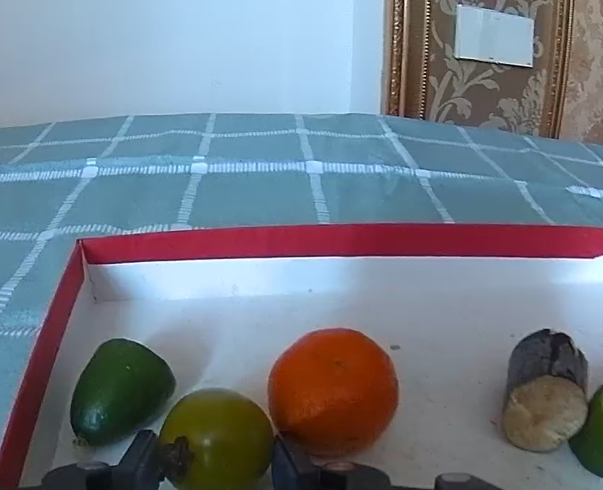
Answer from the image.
Camera-to-pixel x=315, y=425 range? Answer: 15.4 cm
distance from camera to pixel x=432, y=459? Answer: 17.2 cm
Depth order question: does pixel x=456, y=241 come after pixel x=64, y=371 going away from the camera? Answer: Yes
how far apart pixel x=64, y=371 and pixel x=215, y=293 Answer: 8.3 cm
What's nearer the camera in this picture, pixel x=430, y=133 or pixel x=215, y=293? Answer: Pixel x=215, y=293
